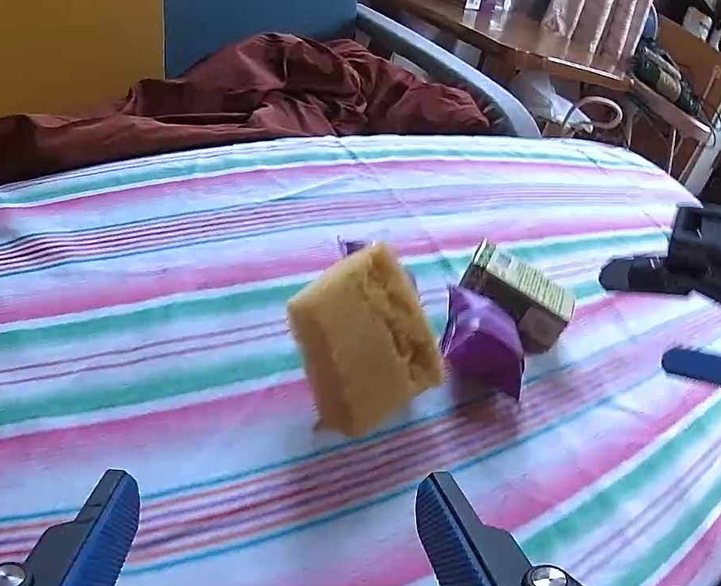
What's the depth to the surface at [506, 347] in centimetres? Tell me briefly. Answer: The camera is separated from the surface at [506, 347] by 24.4cm.
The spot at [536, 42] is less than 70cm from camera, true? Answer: No
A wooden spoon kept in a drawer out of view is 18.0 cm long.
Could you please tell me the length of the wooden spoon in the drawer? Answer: The wooden spoon is 18.0 cm long.
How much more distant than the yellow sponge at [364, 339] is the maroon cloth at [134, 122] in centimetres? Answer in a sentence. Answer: Relative to the camera, the maroon cloth at [134, 122] is deeper than the yellow sponge at [364, 339] by 15.4cm.
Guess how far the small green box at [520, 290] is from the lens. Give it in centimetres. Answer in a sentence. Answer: The distance from the camera to the small green box at [520, 290] is 28.3cm.
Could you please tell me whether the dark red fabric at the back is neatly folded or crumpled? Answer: It is crumpled.
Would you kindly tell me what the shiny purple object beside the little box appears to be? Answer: It appears to be a small purple wrapped packet.
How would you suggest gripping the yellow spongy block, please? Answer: Please grip it gently by two opposite sides, as it looks soft and may squash or tear.
